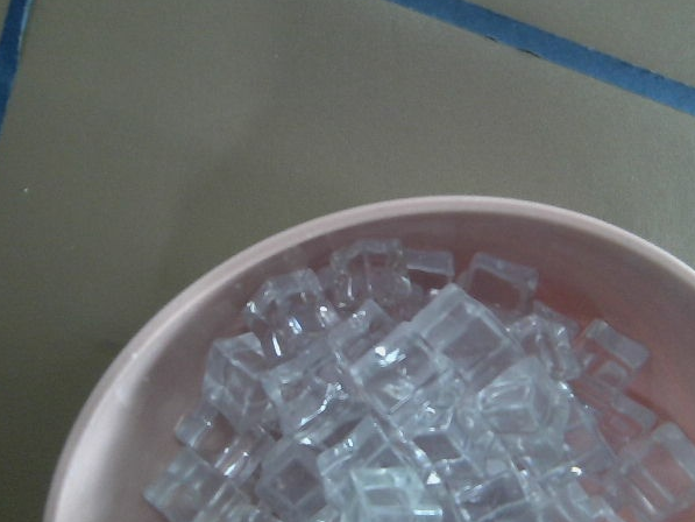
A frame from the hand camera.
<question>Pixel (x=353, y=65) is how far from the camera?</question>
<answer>0.213 metres</answer>
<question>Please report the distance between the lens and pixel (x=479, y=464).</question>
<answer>0.161 metres</answer>
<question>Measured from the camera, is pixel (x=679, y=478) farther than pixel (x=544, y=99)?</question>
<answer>no</answer>
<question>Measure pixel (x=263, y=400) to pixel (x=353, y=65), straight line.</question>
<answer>0.132 metres</answer>
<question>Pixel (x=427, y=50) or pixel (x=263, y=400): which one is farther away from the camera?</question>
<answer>pixel (x=427, y=50)</answer>
